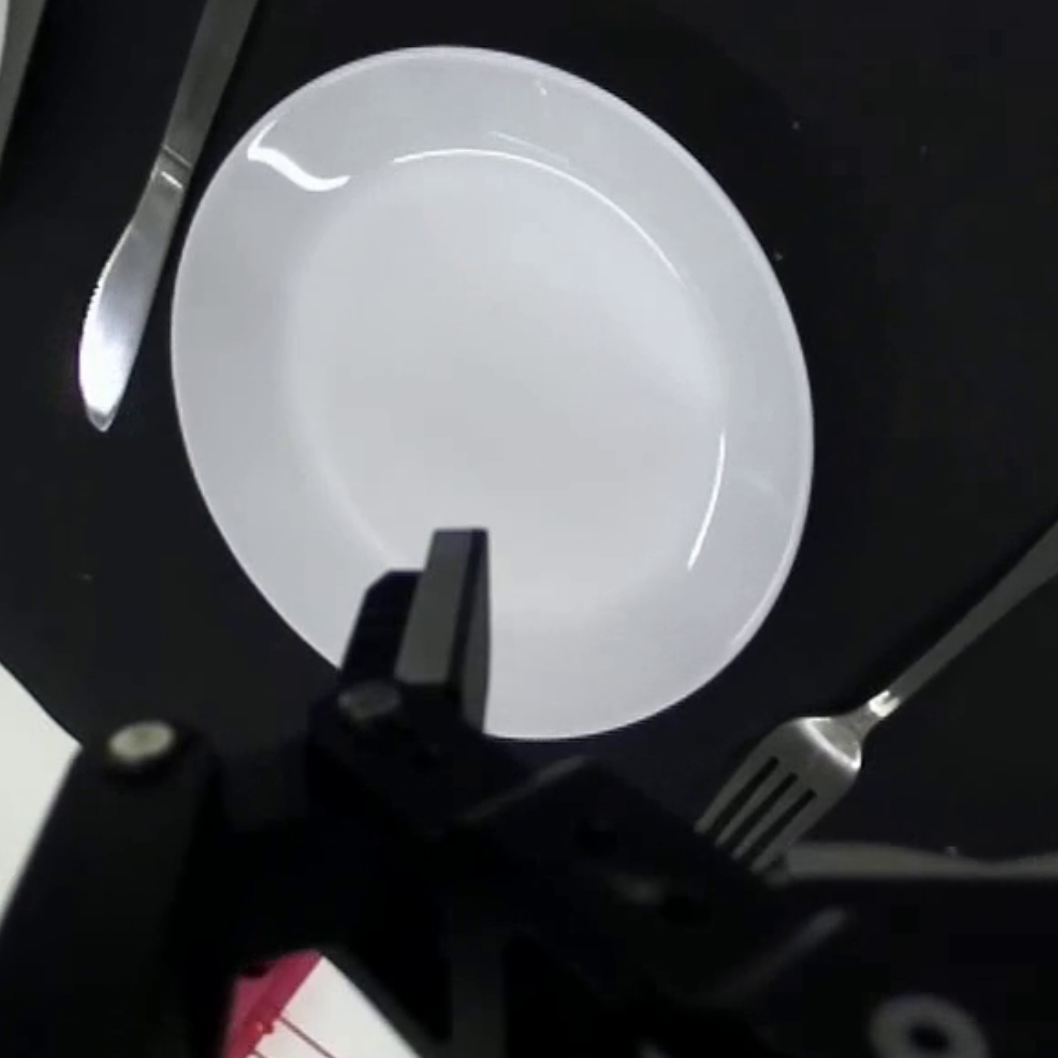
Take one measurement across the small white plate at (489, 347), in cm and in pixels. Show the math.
True size ≈ 18.7 cm
Edge pixels: (185, 247), (801, 524)
Size in the image = √((801 − 185)² + (524 − 247)²) = 675 px
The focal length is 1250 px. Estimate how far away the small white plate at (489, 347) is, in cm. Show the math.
Depth = focal length × true size / size in the image = 1250 × 18.7 / 675 = 34.6 cm
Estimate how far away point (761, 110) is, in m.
0.296
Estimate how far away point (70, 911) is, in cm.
8.7
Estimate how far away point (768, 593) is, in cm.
31.6
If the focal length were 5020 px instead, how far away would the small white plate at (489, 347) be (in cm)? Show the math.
Depth = focal length × true size / size in the image = 5020 × 18.7 / 675 = 139.1 cm
